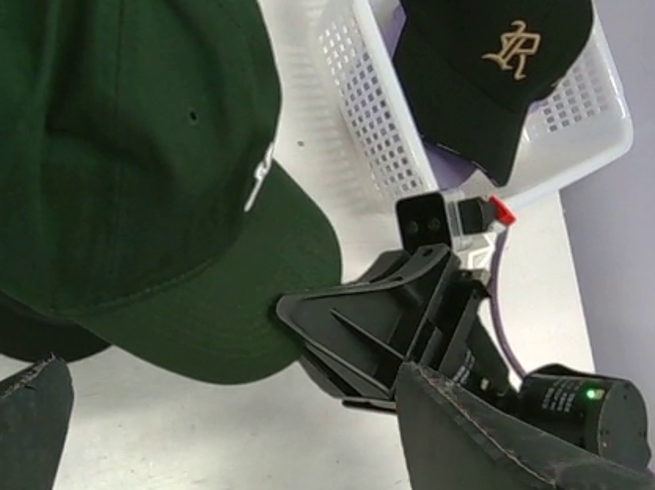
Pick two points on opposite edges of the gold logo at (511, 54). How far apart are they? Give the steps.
Real size: about 3.6 cm
Opposite edges: (502, 68), (526, 32)
Apparent size = sqrt((526 - 502)^2 + (68 - 32)^2) = 43 px
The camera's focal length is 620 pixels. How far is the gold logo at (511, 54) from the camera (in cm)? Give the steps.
Distance from the camera = focal length * real size / apparent size = 620 * 3.6 / 43 = 51.9 cm
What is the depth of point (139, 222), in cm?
23.6
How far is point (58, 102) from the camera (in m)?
0.210
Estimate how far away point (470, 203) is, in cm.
39.0
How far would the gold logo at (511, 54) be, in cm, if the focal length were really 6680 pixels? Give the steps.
Distance from the camera = focal length * real size / apparent size = 6680 * 3.6 / 43 = 559.3 cm
